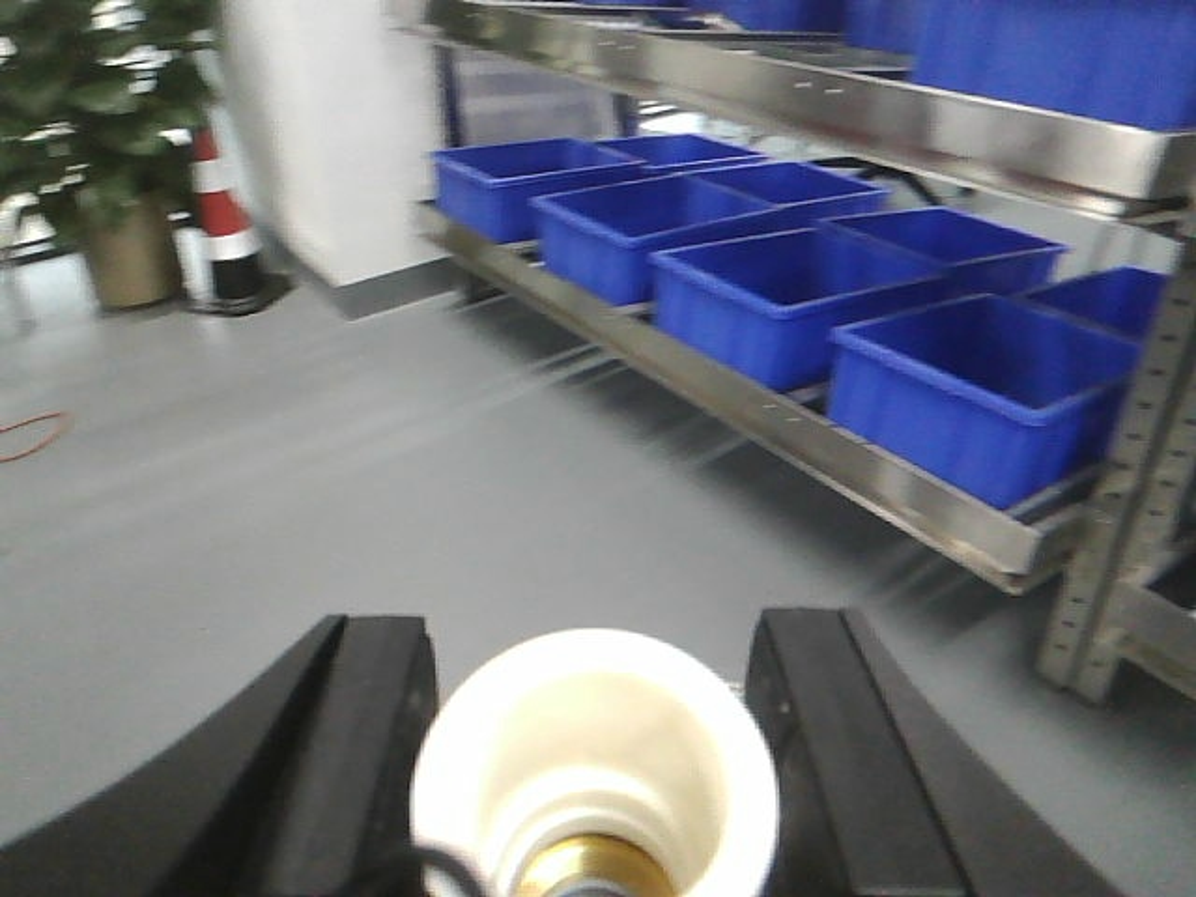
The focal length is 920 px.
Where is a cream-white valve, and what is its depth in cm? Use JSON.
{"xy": [591, 767], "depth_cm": 15.9}
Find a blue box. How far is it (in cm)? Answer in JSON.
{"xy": [1002, 412], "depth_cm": 126.8}
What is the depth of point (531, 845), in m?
0.153
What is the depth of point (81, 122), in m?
2.479
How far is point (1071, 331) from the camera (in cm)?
162.4
